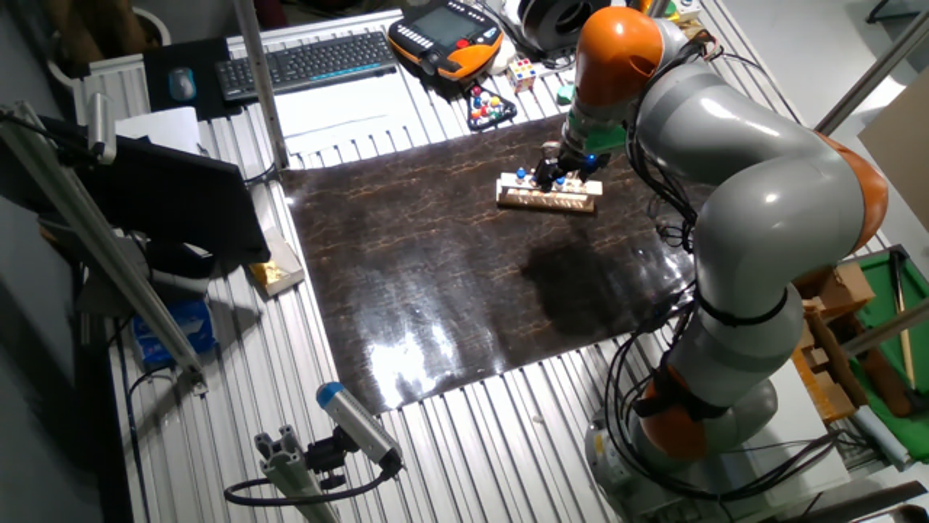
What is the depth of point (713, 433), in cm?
93.2
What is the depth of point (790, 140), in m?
0.781
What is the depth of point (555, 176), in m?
1.270
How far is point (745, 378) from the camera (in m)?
0.869
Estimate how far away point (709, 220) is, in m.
0.740
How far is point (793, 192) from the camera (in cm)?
70.2
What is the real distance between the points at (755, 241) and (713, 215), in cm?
5.6
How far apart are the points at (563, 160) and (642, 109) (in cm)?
34.6
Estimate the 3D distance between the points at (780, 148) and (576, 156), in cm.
45.4
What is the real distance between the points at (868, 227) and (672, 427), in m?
0.383
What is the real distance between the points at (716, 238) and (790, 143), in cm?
16.4
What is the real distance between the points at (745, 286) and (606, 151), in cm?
57.5
